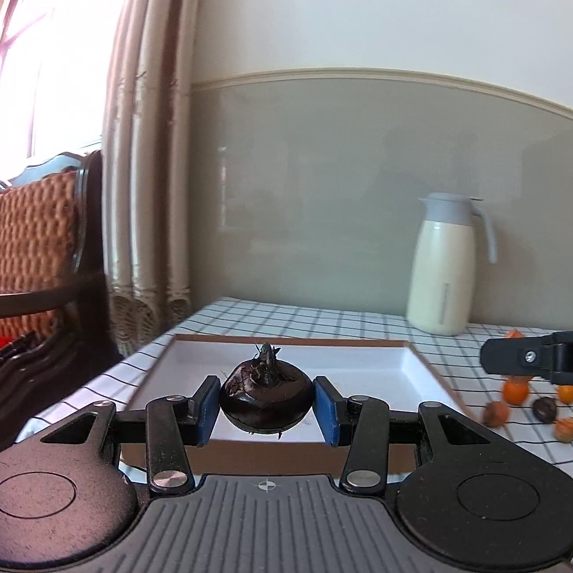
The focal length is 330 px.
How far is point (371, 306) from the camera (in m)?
0.716
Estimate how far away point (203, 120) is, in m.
0.718
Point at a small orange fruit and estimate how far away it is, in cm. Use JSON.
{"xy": [515, 392], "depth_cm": 32.4}
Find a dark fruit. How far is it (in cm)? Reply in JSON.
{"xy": [266, 395], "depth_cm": 13.3}
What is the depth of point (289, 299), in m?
0.766
